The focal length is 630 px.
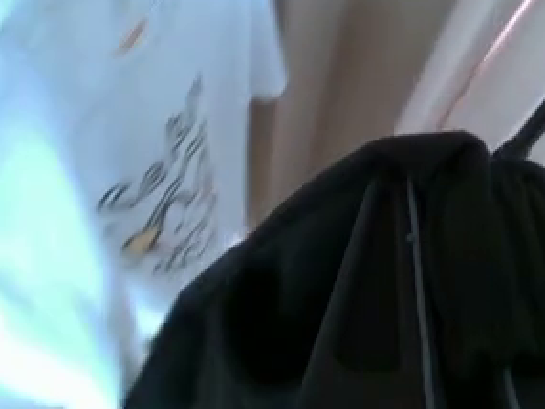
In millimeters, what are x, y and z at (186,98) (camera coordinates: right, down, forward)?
(-72, -92, 567)

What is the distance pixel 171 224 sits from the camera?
65.7cm

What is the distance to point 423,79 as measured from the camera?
87.1cm

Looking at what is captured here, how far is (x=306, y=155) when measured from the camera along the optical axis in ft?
3.626

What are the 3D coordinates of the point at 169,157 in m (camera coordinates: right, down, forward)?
(-0.086, -0.041, 0.565)

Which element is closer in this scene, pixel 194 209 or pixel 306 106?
pixel 194 209

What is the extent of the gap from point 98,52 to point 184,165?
20.9 cm

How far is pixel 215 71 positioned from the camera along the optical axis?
654 mm

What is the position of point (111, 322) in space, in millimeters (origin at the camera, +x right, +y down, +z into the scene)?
(-110, 83, 467)

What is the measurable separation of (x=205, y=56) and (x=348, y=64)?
13.86 inches

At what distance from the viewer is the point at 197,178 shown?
640 millimetres

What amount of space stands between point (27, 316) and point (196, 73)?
281mm

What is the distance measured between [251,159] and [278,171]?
77 mm

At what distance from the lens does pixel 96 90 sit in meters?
0.415

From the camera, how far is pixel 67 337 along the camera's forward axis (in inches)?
16.22

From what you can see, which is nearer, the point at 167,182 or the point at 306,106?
the point at 167,182

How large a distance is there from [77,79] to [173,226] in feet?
0.972

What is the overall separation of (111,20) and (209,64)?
224mm

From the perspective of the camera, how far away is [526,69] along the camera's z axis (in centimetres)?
91.9

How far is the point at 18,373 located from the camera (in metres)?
0.386
